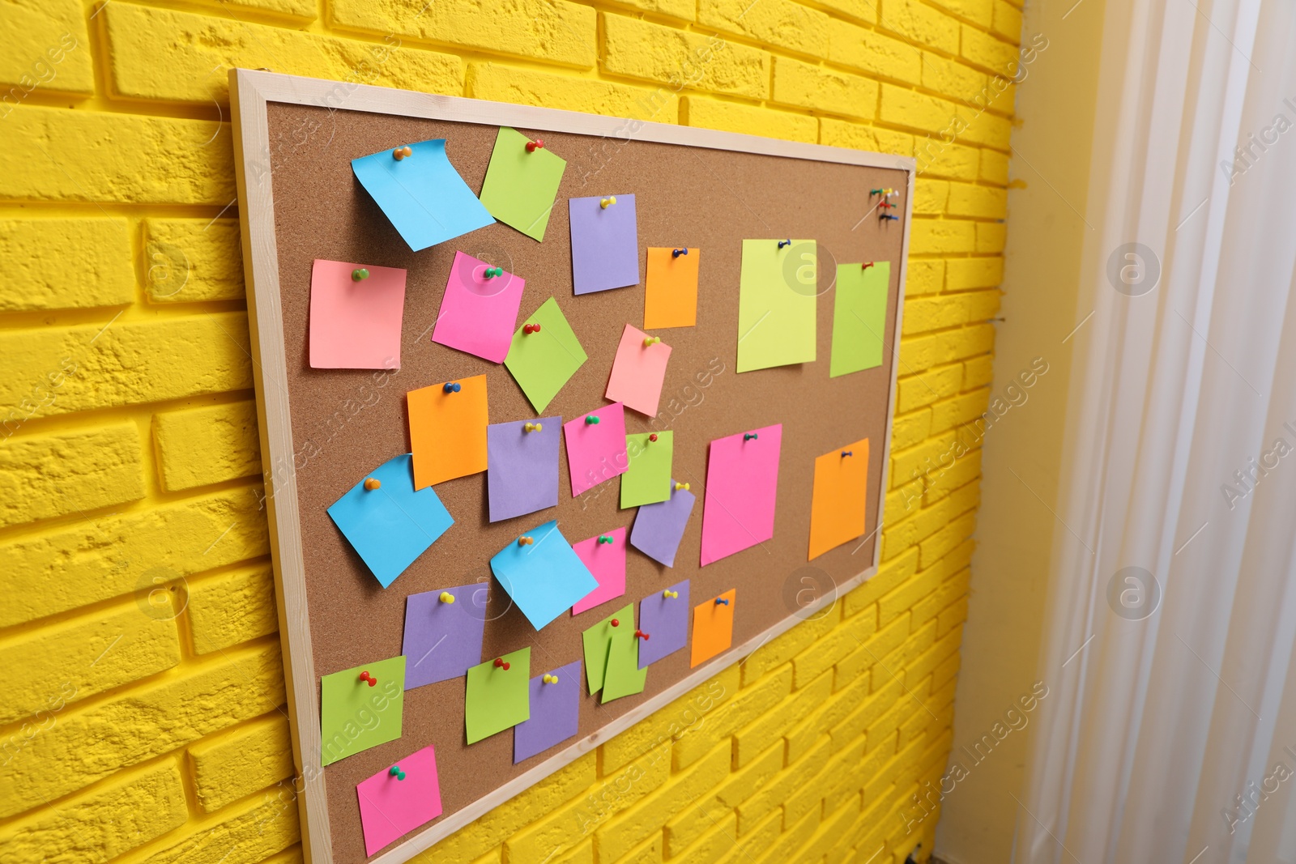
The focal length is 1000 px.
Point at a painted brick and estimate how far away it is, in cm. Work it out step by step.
Location: (684, 58)
Endpoints: (604, 40), (769, 78)
Apparent size = √((769 - 604)² + (78 - 40)²) = 169 px
Actual size ≈ 15.5 cm
Distance = focal length · actual size / apparent size = 1000 · 15.5 / 169 = 91.7 cm
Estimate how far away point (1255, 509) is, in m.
1.322
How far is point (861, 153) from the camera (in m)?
1.149
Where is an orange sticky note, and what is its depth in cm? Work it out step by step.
Location: (839, 496)
Endpoints: (813, 559), (853, 442)
Apparent size = √((853 - 813)² + (559 - 442)²) = 124 px
Actual size ≈ 15.6 cm
Distance = focal length · actual size / apparent size = 1000 · 15.6 / 124 = 125.8 cm
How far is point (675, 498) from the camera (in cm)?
99.5
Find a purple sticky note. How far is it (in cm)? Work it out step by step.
Location: (444, 634)
Endpoints: (407, 689), (475, 585)
Apparent size = √((475 - 407)² + (689 - 585)²) = 124 px
Actual size ≈ 10.1 cm
Distance = focal length · actual size / apparent size = 1000 · 10.1 / 124 = 81.5 cm
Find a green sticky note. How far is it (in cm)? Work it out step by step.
Location: (777, 304)
Endpoints: (768, 368), (783, 241)
Apparent size = √((783 - 768)² + (368 - 241)²) = 128 px
Actual size ≈ 13.7 cm
Distance = focal length · actual size / apparent size = 1000 · 13.7 / 128 = 107.0 cm
